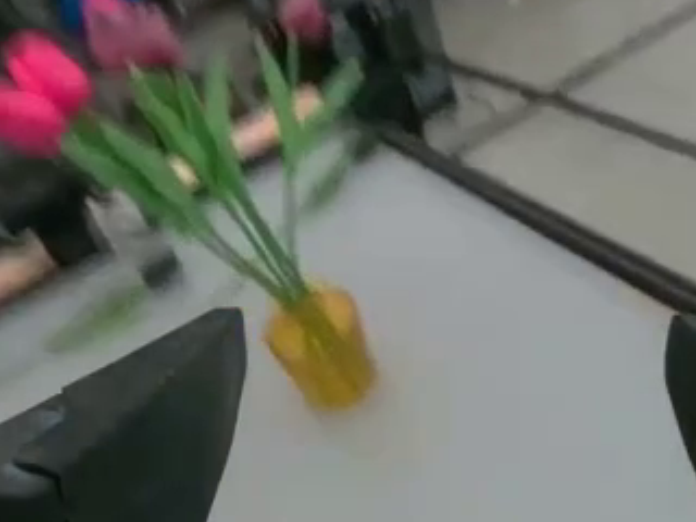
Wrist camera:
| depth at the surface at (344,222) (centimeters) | 75.2 |
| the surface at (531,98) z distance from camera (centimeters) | 256.0 |
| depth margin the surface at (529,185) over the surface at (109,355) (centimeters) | 144.5 |
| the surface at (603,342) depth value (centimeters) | 52.5 |
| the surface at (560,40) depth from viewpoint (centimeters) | 284.2 |
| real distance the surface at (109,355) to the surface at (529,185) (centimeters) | 168.2 |
